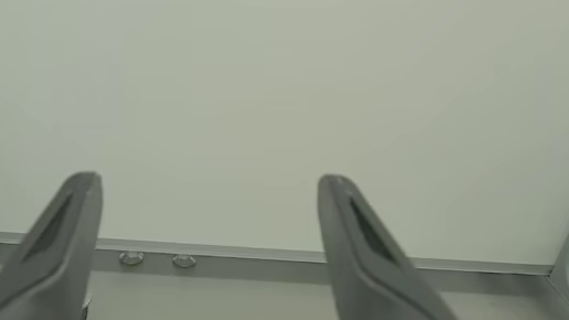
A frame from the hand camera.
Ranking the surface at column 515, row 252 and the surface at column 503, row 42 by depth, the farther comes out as the surface at column 515, row 252.
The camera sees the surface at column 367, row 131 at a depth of 71.9cm.
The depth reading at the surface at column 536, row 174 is 79.1cm.
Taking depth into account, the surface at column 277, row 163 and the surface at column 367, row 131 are 12.0cm apart.
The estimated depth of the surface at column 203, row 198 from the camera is 72.9cm.
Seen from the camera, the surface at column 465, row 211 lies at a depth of 80.3cm.
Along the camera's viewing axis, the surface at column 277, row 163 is 72.1cm out.
